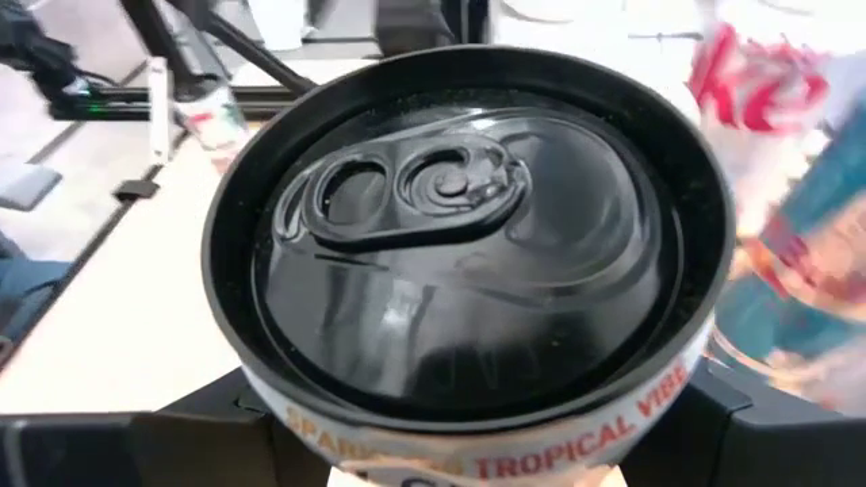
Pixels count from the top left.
* **the black-topped can at [467, 223] in-plane TCP correction (millimetres):** 4 to the left; 35 up
